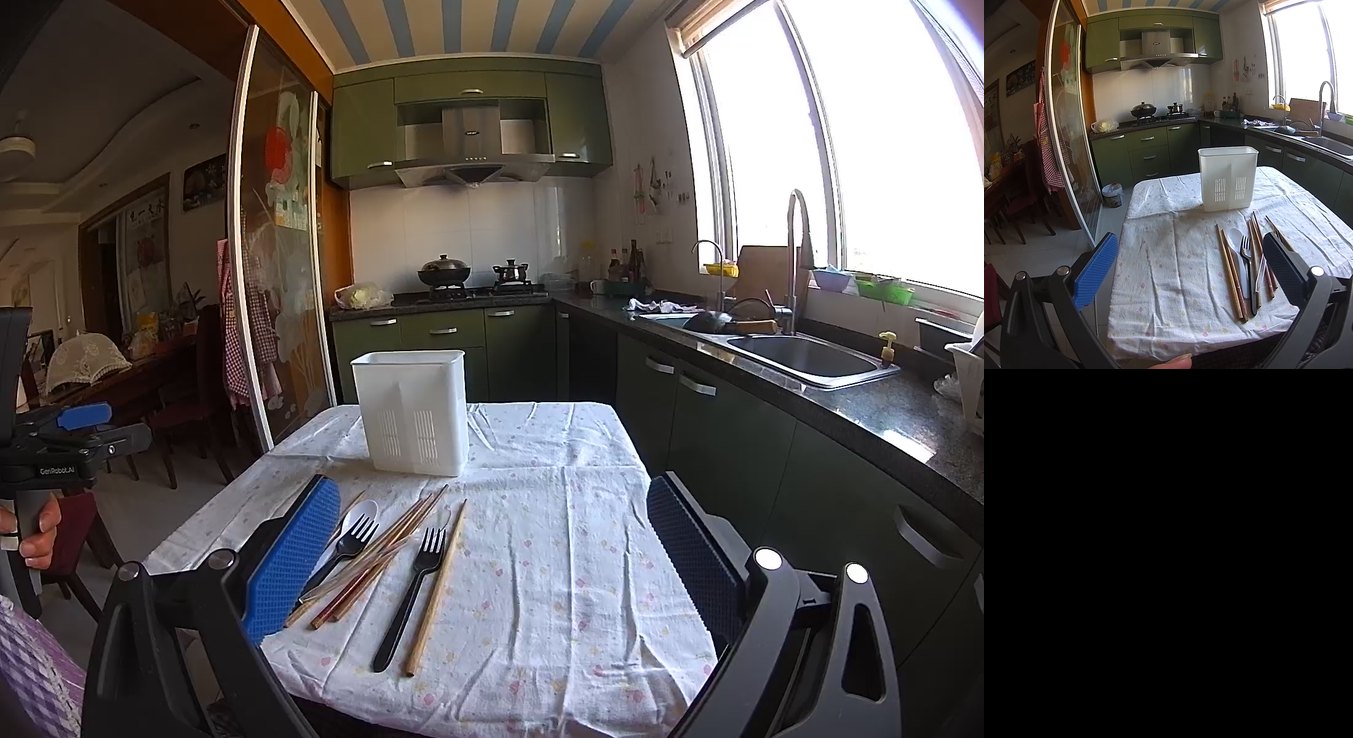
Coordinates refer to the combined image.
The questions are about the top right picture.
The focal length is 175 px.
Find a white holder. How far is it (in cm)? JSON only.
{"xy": [1229, 179], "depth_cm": 41.7}
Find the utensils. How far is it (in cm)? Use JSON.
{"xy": [1244, 261], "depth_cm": 30.2}
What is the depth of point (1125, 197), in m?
1.97
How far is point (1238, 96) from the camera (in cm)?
193.5
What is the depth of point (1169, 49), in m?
1.67
